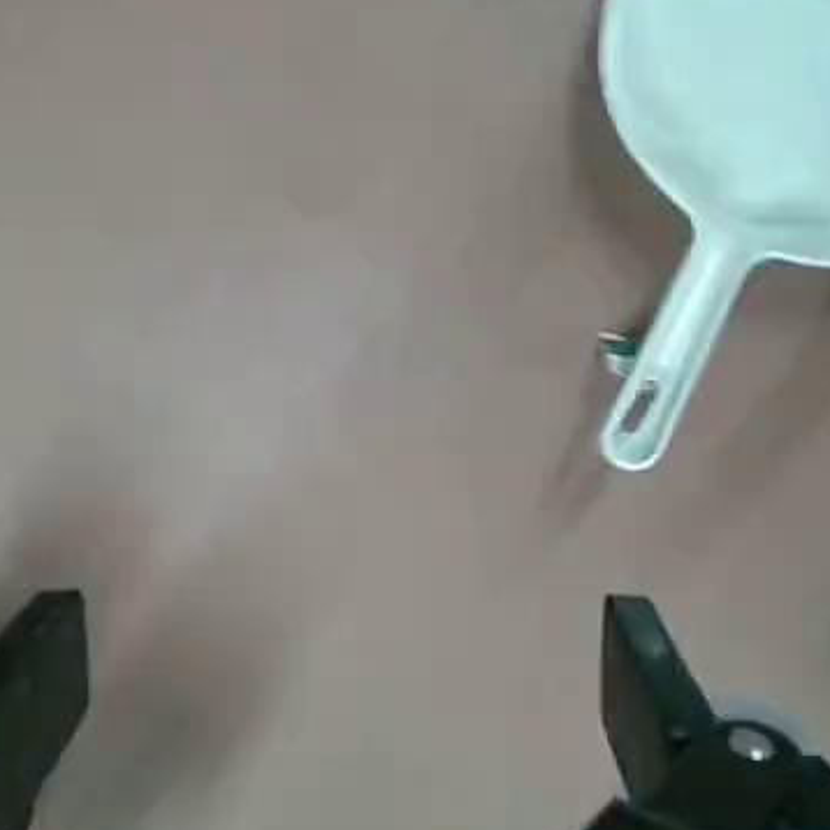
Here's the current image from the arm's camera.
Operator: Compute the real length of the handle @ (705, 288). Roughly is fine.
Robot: roughly 0.13 m
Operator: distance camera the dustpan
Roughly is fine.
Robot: roughly 0.49 m
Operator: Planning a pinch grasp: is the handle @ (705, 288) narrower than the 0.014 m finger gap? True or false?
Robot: false
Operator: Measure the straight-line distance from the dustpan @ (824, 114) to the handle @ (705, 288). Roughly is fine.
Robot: roughly 0.13 m
